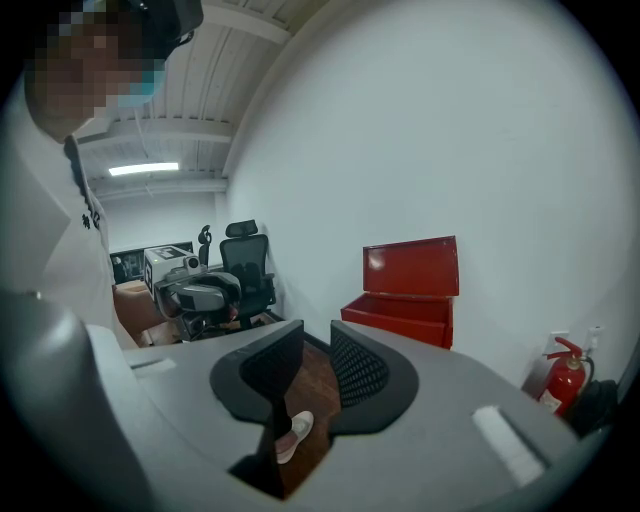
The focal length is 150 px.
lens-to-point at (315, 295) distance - 1032 mm
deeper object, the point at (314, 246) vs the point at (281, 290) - the point at (281, 290)
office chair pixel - (246, 265)
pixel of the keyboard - not in frame
